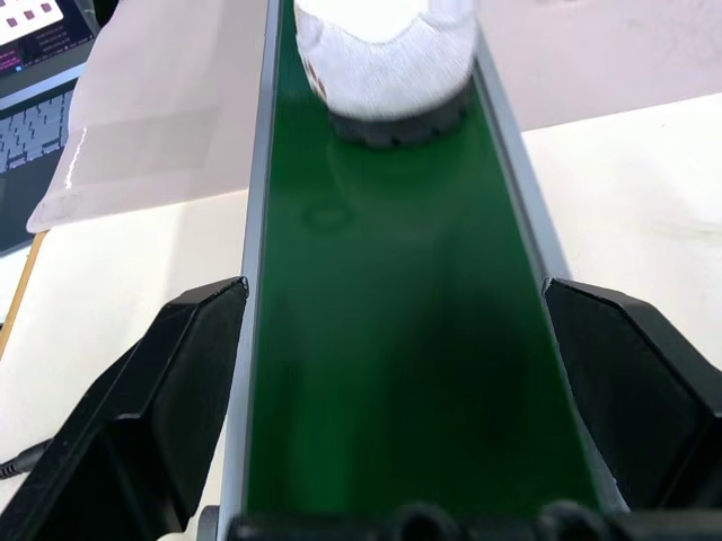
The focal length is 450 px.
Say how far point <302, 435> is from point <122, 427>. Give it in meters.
approximately 0.065 m

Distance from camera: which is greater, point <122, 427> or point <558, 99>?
point <558, 99>

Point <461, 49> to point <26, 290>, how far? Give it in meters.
approximately 0.286 m

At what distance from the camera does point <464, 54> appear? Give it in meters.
approximately 0.142 m

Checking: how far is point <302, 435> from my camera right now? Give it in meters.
approximately 0.117 m

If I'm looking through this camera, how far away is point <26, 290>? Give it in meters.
approximately 0.274 m

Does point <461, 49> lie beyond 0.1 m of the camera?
yes

